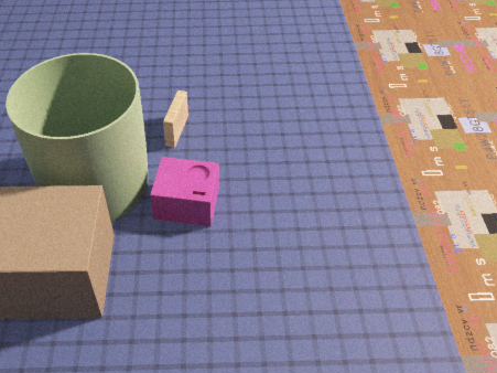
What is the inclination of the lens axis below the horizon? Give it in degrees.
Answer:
50
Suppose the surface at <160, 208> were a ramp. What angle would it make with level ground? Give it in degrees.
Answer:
90
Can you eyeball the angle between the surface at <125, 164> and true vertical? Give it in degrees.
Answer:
1
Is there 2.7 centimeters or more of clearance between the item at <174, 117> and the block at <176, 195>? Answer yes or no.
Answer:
Yes
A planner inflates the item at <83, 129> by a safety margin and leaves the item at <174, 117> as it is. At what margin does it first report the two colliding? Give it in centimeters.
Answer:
3.6
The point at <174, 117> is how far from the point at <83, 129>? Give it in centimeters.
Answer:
11.4
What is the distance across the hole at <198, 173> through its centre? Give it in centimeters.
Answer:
2.5
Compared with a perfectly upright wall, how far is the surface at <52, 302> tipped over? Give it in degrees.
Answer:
0
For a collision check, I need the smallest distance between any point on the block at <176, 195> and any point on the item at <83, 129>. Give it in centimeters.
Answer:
1.6
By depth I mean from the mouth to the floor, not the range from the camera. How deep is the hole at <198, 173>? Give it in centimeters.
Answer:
0.4
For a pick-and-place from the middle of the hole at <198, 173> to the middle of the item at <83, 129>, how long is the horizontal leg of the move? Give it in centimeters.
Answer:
12.8
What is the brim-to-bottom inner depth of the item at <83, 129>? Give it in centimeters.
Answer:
13.7
